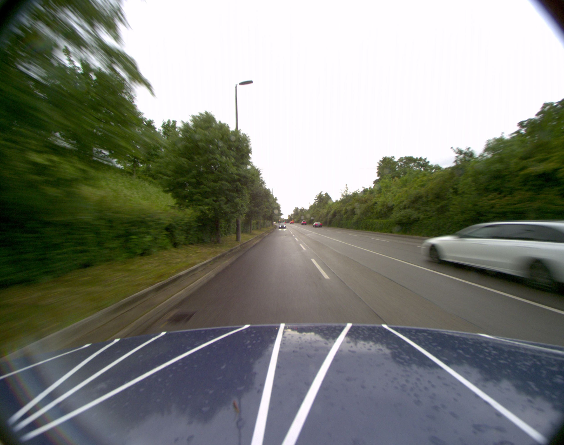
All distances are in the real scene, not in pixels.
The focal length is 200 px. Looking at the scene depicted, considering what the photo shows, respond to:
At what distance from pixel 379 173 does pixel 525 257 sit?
181 feet

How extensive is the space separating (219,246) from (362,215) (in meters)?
24.8

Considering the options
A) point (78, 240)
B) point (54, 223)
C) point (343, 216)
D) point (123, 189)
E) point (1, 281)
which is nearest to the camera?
point (54, 223)

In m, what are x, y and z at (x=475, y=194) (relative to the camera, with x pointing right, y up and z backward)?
(12.45, 1.94, -12.79)

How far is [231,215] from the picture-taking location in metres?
10.6

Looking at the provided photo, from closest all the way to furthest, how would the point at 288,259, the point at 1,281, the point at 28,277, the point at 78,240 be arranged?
the point at 1,281, the point at 28,277, the point at 78,240, the point at 288,259

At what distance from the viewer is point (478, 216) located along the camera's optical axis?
11560mm

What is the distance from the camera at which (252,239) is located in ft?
55.7

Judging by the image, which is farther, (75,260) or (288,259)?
(288,259)

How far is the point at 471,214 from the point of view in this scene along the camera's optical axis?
11.9 meters

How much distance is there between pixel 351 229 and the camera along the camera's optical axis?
32488 mm

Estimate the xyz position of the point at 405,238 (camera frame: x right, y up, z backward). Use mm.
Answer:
(10174, -1124, -16444)

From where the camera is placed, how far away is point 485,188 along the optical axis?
480 inches

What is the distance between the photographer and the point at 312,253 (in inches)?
399

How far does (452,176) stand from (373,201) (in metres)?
11.7

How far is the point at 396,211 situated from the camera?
1987 centimetres

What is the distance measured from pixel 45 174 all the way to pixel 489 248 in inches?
344

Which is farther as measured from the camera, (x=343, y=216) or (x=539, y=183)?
(x=343, y=216)

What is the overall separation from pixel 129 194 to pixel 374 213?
26.5 m

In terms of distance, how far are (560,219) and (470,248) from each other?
6968 mm

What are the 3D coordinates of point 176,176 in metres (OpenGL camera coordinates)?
(-5.00, 2.26, -9.26)

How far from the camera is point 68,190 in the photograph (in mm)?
2507

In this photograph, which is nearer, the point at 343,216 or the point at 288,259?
the point at 288,259
